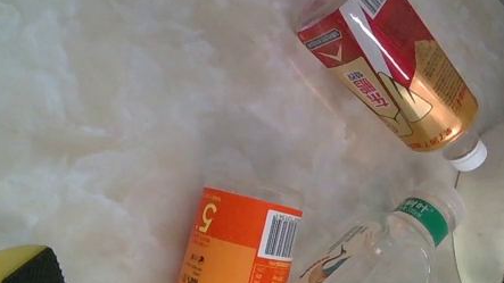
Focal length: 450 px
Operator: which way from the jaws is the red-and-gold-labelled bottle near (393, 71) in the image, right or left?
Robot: Right.
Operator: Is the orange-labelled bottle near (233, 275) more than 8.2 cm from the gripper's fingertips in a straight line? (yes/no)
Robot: Yes.
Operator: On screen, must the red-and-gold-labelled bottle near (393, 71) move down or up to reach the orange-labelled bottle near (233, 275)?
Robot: Down.
